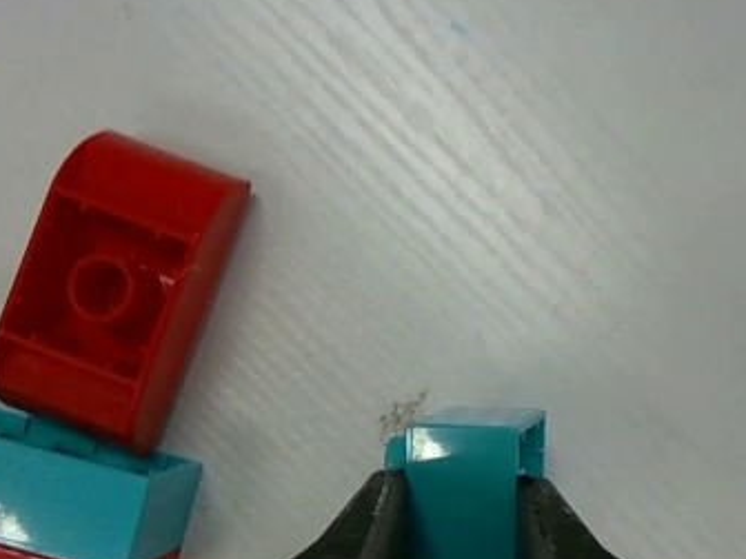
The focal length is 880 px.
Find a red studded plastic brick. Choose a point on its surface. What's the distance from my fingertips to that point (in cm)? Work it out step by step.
Where the fingertips would meet: at (461, 493), depth ≈ 14.9 cm
Red studded plastic brick: at (136, 231), depth ≈ 16.9 cm
Forward = object depth - fingertip depth = 16.9 - 14.9 = 2.0 cm
Right of the fingertips ≈ -6.3 cm
Down from the fingertips ≈ -4.8 cm
Straight-line distance = sqrt(forward^2 + right^2 + down^2) = sqrt(2.0^2 + (-6.3)^2 + (-4.8)^2) = 8.2 cm
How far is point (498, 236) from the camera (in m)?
0.189
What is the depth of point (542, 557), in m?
0.104
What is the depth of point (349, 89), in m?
0.190
